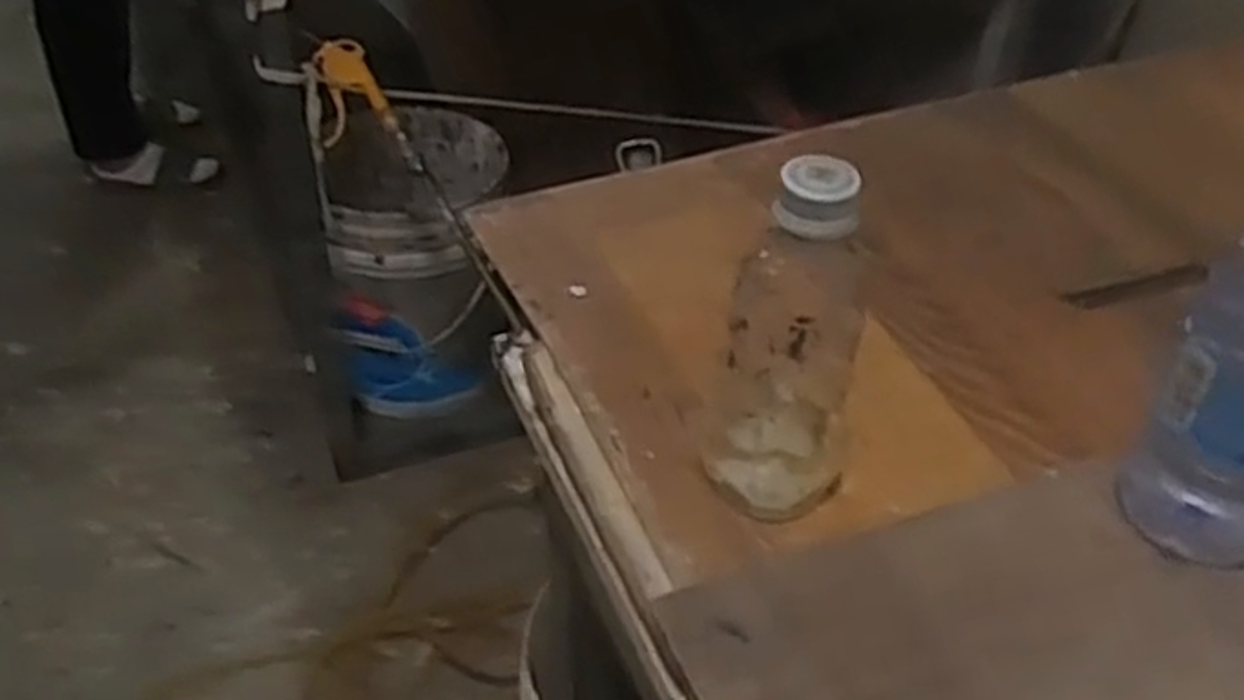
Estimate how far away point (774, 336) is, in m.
0.464
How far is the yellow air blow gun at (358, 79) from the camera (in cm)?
128.3
